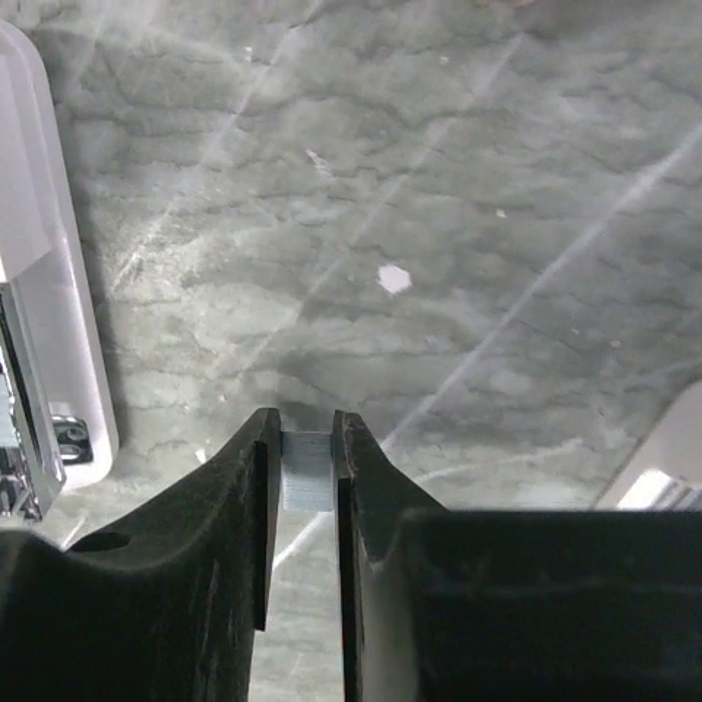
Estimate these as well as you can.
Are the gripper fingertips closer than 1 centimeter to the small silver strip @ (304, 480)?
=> nope
